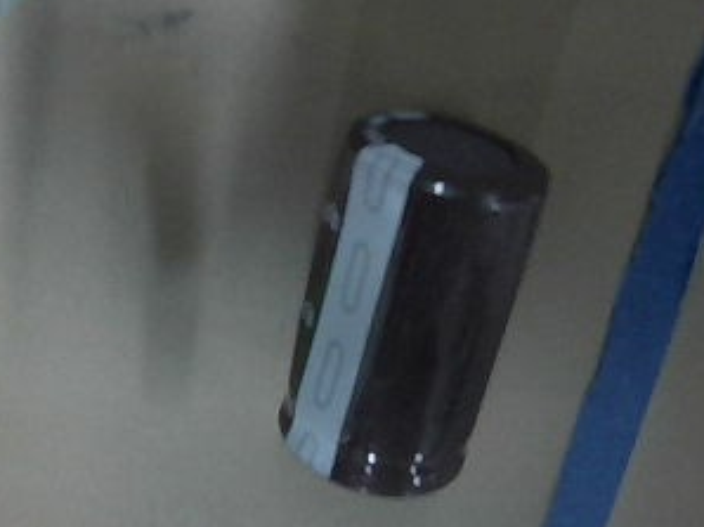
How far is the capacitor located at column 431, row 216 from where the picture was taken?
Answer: 5.9 inches
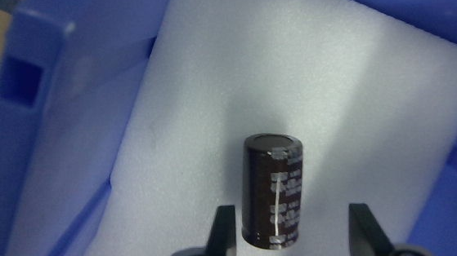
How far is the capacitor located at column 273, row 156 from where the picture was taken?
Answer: 7.0 inches
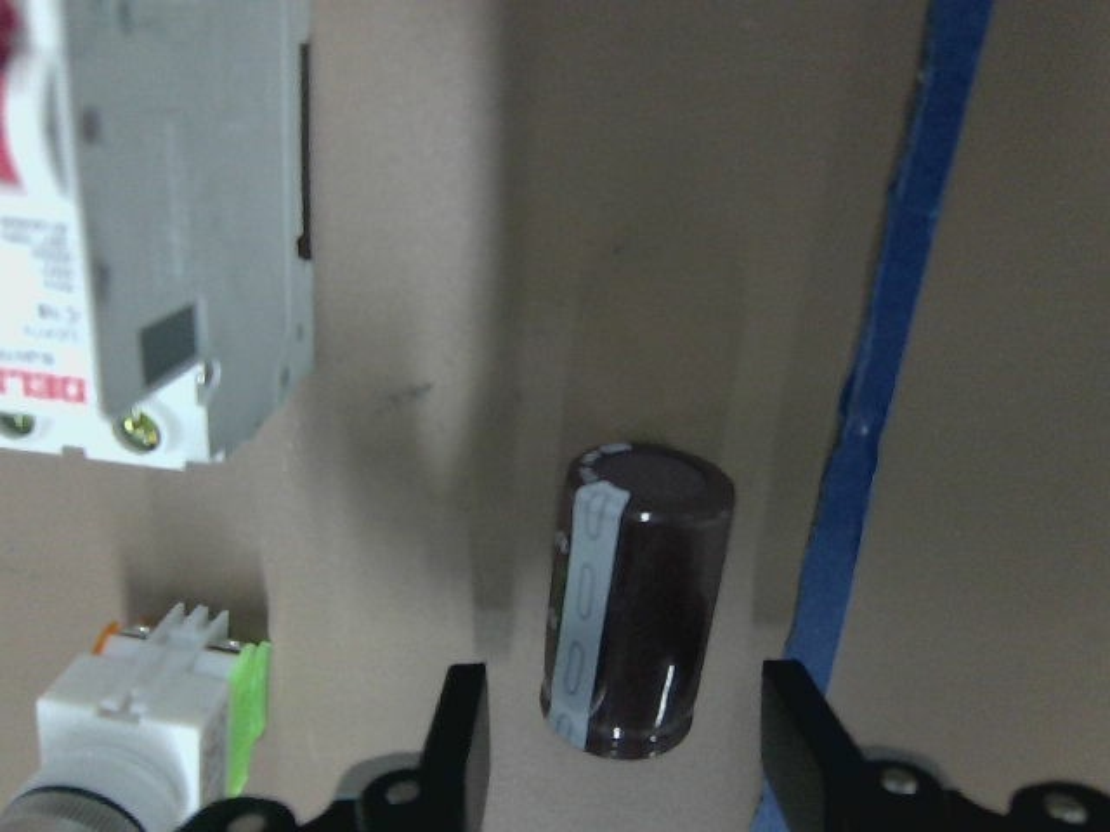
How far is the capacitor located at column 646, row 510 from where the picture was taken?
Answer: 5.2 inches
